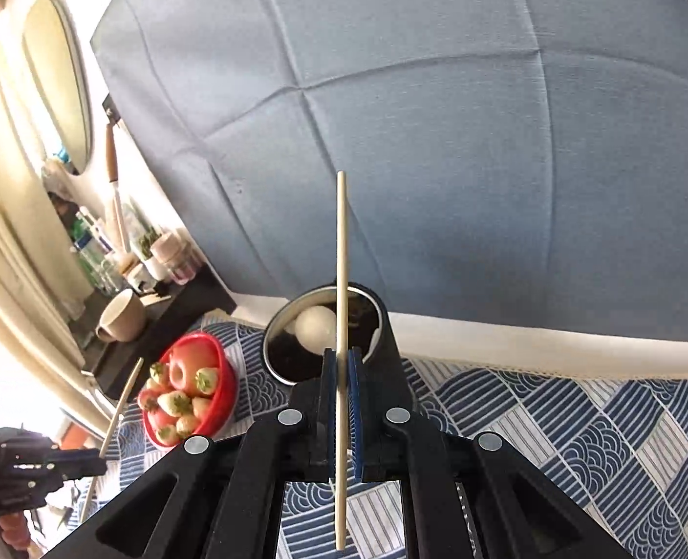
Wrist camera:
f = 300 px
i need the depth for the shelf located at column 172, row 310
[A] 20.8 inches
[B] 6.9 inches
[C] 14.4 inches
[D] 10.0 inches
A
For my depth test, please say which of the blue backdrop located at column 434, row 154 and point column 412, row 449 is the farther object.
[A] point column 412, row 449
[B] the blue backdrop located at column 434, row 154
B
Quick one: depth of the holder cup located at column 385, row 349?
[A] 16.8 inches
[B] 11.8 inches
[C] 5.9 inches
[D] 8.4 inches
D
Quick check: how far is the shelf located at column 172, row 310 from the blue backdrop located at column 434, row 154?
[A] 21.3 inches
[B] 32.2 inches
A
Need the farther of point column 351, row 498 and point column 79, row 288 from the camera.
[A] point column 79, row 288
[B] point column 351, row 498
A
